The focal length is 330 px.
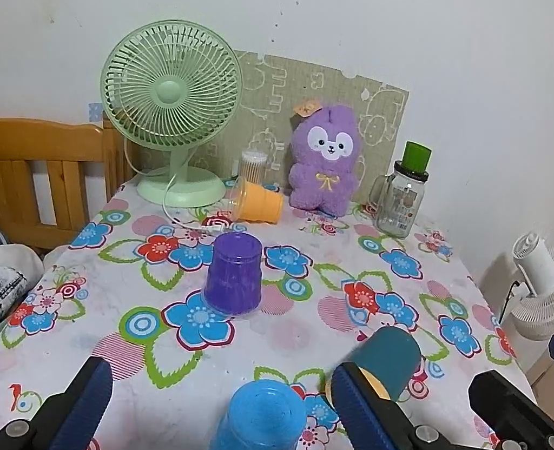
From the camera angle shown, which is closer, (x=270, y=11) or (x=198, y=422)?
(x=198, y=422)

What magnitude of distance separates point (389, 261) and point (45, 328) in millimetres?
532

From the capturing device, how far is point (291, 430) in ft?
0.611

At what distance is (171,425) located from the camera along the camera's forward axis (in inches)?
9.34

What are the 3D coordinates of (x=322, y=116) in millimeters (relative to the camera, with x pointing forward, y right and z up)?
(646, 96, 219)

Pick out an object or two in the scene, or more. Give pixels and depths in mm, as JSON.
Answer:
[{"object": "green cap", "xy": [417, 157], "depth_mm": 586}, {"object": "toothpick holder", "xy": [251, 166], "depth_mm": 682}, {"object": "purple plush toy", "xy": [324, 160], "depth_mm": 631}, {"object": "purple cup", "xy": [233, 274], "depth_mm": 350}, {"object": "blue cup", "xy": [257, 434], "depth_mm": 178}, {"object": "green fan", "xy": [170, 112], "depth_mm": 462}]

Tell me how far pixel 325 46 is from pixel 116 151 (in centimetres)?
49.8

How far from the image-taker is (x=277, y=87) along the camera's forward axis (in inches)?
25.77

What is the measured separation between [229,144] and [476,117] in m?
0.602

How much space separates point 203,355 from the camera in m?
0.315

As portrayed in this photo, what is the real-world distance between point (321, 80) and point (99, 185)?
565 mm

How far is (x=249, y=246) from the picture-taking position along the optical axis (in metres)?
0.363

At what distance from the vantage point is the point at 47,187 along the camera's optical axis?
28.00 inches

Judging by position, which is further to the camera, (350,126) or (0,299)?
(350,126)

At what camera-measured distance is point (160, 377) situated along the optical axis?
27.8 centimetres

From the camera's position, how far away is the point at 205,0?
55.5cm

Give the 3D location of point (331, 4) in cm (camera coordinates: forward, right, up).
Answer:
(56.8, 13.1, 45.3)

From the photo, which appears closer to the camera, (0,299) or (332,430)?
(332,430)
